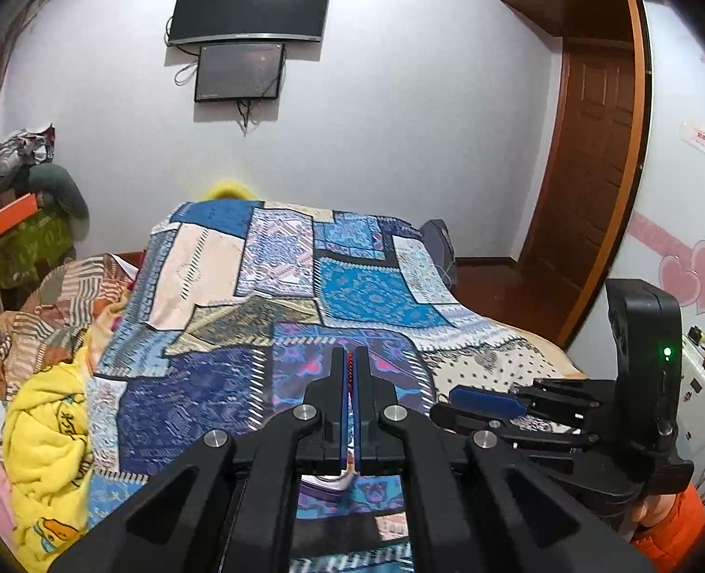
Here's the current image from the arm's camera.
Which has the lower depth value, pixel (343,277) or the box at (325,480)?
The box at (325,480).
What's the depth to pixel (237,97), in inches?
Around 39.5 in.
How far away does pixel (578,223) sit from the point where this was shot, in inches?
Around 58.2 in.
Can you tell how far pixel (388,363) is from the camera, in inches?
Around 14.3 in.
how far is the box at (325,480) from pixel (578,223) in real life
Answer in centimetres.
Around 210.5 cm.
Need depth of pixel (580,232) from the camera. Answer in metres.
Around 1.467 m.
